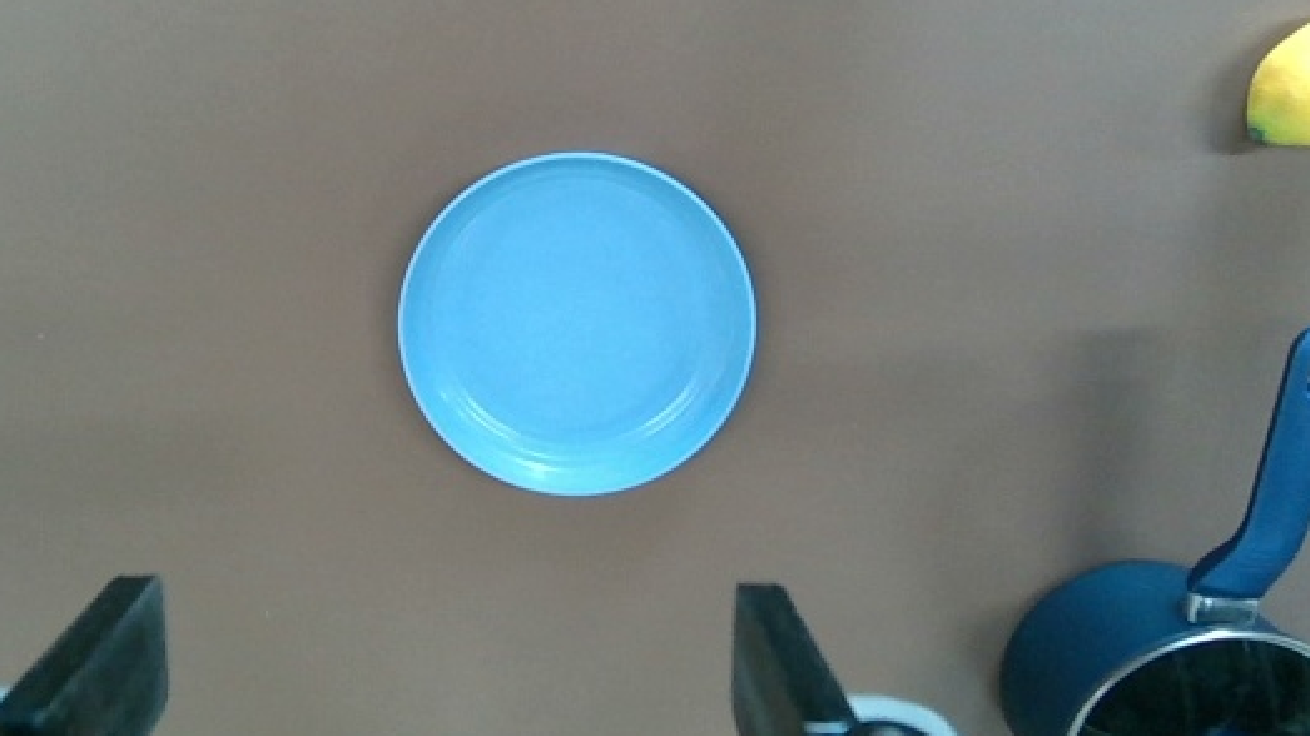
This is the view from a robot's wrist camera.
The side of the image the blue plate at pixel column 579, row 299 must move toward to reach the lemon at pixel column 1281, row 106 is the right.
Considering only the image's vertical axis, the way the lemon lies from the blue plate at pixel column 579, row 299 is up.
